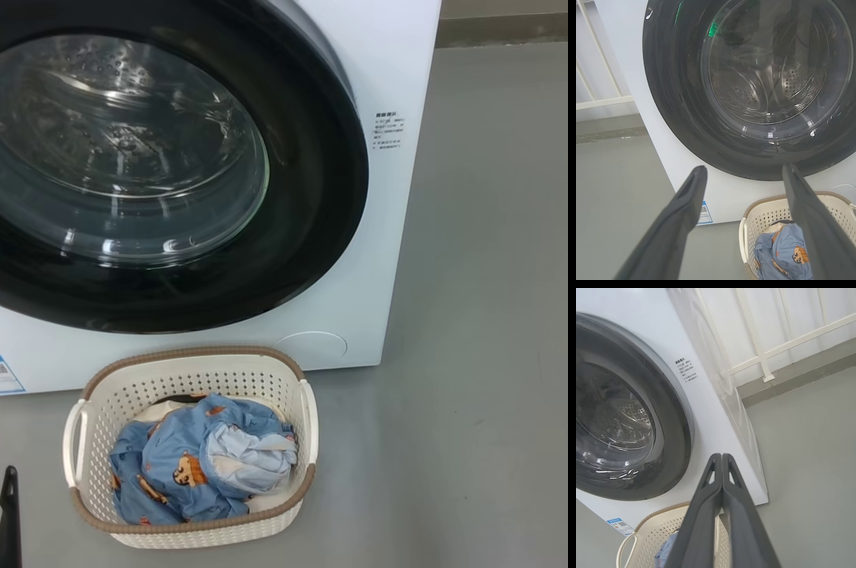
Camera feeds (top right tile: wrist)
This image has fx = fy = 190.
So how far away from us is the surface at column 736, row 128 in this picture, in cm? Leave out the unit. 44.1
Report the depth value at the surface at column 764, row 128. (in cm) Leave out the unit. 46.4
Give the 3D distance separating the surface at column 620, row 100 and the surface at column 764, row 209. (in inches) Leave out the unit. 43.7
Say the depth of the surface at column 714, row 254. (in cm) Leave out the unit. 56.7
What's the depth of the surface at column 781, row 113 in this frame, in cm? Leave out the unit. 45.2
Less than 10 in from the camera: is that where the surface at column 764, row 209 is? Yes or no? no
